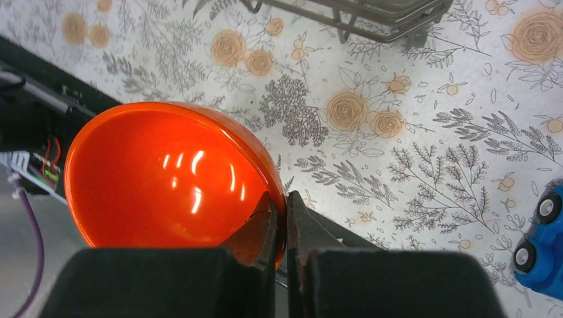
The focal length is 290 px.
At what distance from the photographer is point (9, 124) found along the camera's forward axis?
328 mm

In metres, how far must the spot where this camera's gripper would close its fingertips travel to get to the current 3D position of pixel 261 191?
0.014

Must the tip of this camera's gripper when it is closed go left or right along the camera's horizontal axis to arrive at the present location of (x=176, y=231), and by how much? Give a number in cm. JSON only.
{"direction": "left", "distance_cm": 6.4}

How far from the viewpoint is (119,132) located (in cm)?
13.8

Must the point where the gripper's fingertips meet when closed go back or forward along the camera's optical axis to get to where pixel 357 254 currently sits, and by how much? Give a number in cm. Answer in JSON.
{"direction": "back", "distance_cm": 11.6}

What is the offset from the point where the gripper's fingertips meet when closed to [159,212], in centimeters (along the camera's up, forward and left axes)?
(-1.2, 2.1, 7.3)

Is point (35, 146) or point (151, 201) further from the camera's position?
point (35, 146)

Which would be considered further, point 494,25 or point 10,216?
point 10,216

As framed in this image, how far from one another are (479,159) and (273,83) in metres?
0.214

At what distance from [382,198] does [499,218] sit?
107 millimetres

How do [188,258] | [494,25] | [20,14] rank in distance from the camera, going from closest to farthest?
[188,258], [494,25], [20,14]

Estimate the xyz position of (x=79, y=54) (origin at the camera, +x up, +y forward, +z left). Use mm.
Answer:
(138, 364, 263)

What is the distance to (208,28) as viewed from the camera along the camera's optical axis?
1.039 feet

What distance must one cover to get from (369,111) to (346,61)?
5.5cm

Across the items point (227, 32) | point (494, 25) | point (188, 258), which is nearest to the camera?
point (188, 258)

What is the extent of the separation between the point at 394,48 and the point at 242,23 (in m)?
0.158

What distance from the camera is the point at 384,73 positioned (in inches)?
10.91

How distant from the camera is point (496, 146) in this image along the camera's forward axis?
10.23 inches

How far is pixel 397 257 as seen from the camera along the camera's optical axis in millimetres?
33

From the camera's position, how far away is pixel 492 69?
25.4 centimetres

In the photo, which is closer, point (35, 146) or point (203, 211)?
point (203, 211)

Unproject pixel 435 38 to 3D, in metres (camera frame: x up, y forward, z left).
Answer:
(0.114, 0.263, -0.139)

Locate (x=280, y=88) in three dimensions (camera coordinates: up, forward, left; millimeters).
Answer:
(78, 304, 4)

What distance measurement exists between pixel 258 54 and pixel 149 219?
0.210 meters

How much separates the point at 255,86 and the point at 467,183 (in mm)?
232

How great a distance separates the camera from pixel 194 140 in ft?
0.523

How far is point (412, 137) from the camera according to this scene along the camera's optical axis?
10.90 inches
